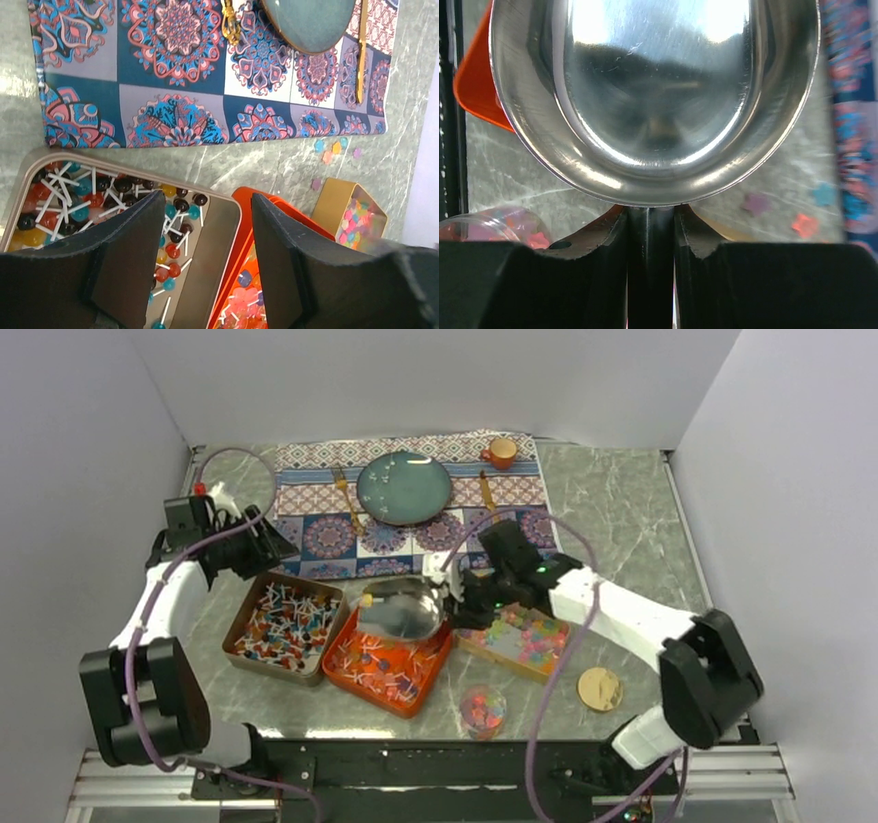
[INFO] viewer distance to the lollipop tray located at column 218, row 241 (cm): 29
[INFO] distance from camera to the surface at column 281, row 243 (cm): 8
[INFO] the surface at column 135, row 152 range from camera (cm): 25
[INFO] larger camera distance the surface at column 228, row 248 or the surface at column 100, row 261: surface at column 228, row 248
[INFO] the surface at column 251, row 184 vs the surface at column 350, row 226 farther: surface at column 350, row 226
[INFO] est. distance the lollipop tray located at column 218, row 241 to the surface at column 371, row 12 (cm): 48
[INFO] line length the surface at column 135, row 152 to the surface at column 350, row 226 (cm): 46
